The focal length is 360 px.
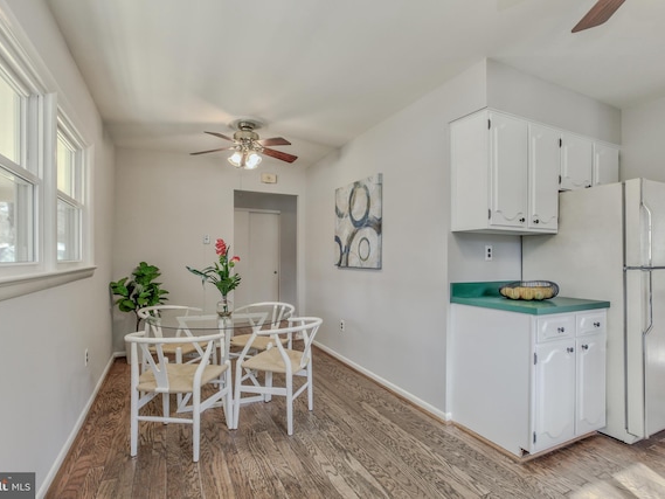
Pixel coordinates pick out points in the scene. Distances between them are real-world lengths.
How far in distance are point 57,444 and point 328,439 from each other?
1535mm

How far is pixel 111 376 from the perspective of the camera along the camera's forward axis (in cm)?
342

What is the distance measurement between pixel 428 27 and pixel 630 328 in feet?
7.41

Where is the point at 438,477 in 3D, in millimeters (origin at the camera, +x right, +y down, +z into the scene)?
(578, 1238, 1936)

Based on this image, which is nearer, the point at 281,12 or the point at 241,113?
the point at 281,12

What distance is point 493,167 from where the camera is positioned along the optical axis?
2331 mm

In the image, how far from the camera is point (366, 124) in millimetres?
3414

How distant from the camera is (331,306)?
426 cm

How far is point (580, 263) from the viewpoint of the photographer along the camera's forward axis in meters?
2.53

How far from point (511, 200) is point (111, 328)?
13.5 feet

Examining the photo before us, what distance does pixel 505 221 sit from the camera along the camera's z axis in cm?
236

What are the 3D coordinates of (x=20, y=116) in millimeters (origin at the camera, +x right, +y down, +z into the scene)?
(-1509, -644, 1699)

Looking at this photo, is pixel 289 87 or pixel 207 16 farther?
pixel 289 87

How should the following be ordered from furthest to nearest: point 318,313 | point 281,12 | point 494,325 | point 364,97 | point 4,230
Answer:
point 318,313, point 364,97, point 494,325, point 281,12, point 4,230

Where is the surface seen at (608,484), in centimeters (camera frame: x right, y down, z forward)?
(146, 124, 190)

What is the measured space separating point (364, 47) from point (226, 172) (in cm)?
285

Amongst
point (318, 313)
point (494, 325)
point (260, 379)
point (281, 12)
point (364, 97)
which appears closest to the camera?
point (281, 12)

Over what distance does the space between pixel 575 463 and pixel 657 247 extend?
4.78 ft

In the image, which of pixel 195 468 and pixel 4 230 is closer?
pixel 4 230

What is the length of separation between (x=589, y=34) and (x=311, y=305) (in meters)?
3.79

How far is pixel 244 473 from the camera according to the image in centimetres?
195

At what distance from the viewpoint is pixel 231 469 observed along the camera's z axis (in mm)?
1987

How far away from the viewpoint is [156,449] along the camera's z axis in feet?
7.10
